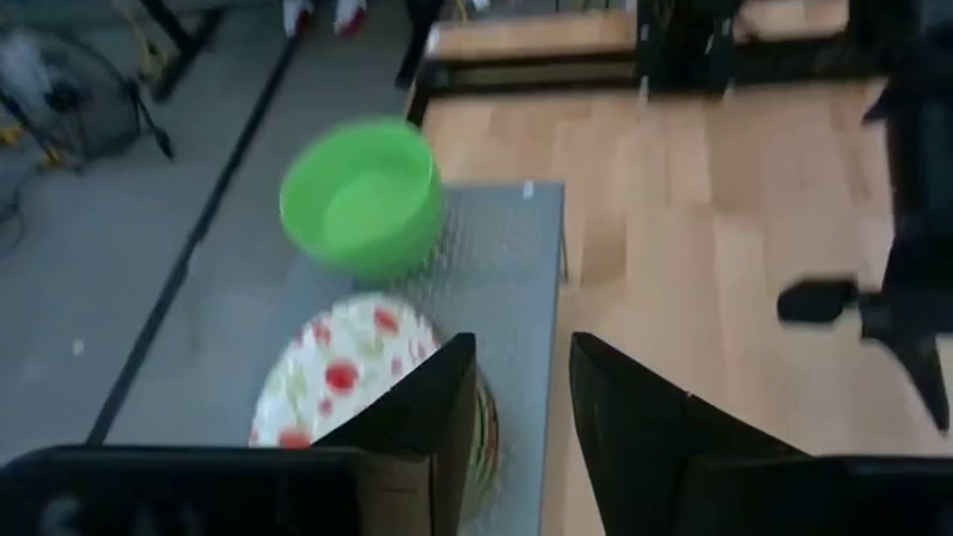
> How much do the fingers need to go left or right to get in line with the single green bowl seen at [361, 197], in metres?
left 0.114 m
> Along the gripper's pointing direction, would the single green bowl seen at [361, 197] lie beyond a 0.51 m advance?
nope
